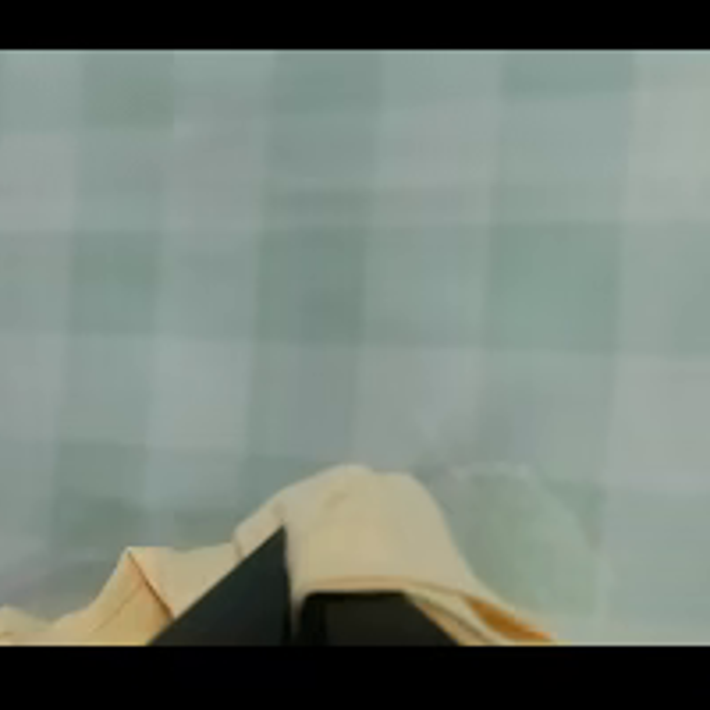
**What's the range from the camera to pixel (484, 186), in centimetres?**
Looks like 25.7 centimetres.

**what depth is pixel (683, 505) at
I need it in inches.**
It's roughly 9.2 inches from the lens.

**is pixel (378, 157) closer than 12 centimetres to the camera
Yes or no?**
No

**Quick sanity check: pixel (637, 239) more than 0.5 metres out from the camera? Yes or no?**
No

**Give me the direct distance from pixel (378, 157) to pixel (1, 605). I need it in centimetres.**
Approximately 21.6 centimetres.

